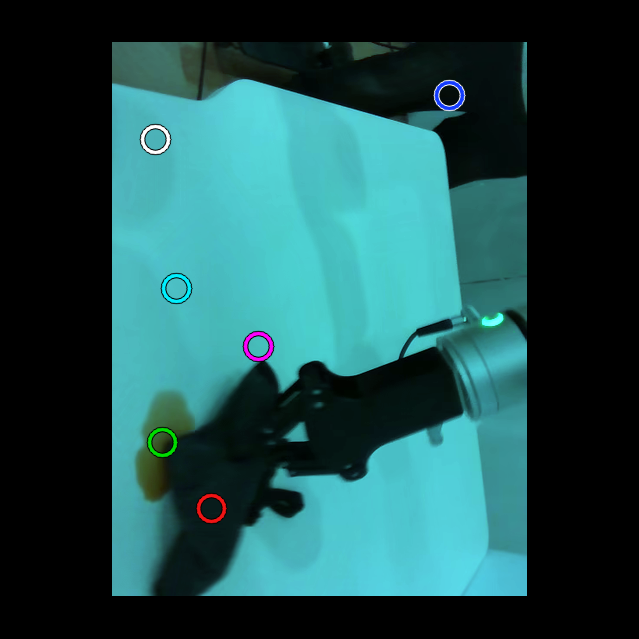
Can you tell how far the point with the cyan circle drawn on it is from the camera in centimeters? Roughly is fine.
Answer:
around 34 centimetres
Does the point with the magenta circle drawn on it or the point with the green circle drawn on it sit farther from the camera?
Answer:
the point with the magenta circle drawn on it
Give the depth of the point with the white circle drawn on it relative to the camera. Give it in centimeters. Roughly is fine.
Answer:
around 33 centimetres
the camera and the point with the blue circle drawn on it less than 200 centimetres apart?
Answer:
yes
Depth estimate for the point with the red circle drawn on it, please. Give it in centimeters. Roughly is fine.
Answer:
around 30 centimetres
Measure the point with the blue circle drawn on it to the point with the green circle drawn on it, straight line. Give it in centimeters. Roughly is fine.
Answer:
around 106 centimetres
